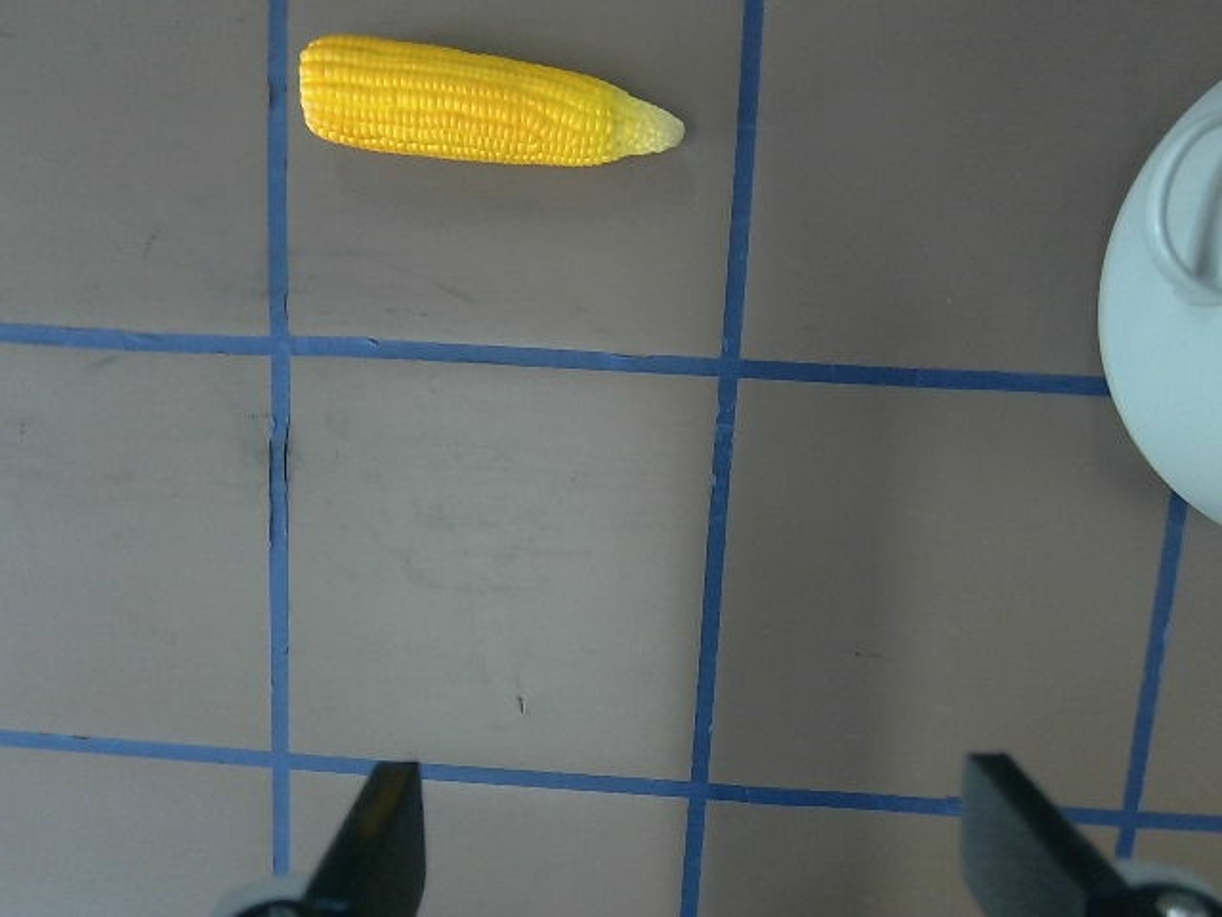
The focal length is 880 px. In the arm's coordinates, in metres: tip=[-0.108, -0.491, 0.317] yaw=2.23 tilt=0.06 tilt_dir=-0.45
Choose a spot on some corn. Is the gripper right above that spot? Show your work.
Corn: pixel (375, 94)
Where the gripper would land: (672, 489)
Error right in the picture ~ -0.139 m
Error up in the picture ~ 0.195 m
Picture right, in the arm's axes = (cos(yaw), sin(yaw)) = (cos(2.23), sin(2.23)) = (-0.612, 0.790)
Picture up, in the arm's axes = (-sin(yaw), cos(yaw)) = (-0.790, -0.612)
Move = error right * picture right + error up * picture up = -0.139 * (-0.612, 0.790) + 0.195 * (-0.790, -0.612) = (-0.069, -0.229) m
Target = tip + move = (-0.108, -0.491) + (-0.069, -0.229) = (-0.177, -0.720) m
Length of the move = sqrt((-0.069)**2 + (-0.229)**2) = 0.239 m
Lined up (within 0.02 m)? 0.239 >= 0.02, so no
